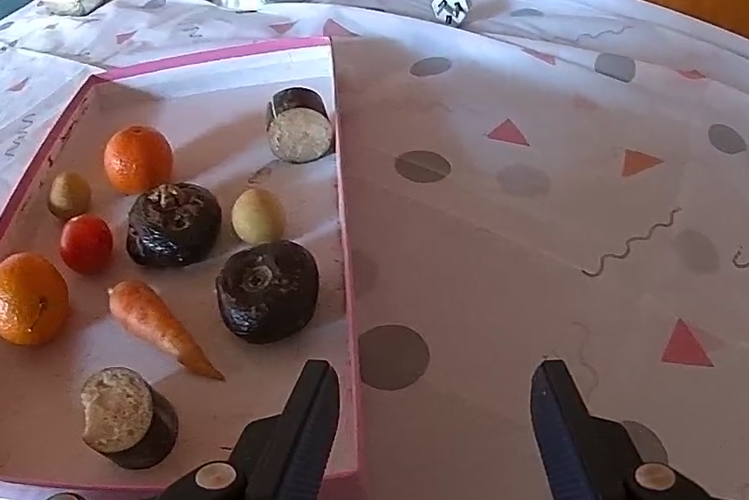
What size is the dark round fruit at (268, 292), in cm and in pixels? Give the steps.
Physical size ≈ 4.0 cm
Endpoints: (218, 303), (319, 282)
Size in the image = √((319 - 218)² + (303 - 282)²) = 103 px
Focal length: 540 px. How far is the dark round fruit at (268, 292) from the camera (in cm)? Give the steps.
Distance = focal length · physical size / size in the image = 540 · 4.0 / 103 = 21.0 cm
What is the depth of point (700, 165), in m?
0.31
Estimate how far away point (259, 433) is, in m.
0.09
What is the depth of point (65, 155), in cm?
28.0
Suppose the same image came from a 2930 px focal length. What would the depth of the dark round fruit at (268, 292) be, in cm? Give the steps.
Distance = focal length · physical size / size in the image = 2930 · 4.0 / 103 = 113.8 cm
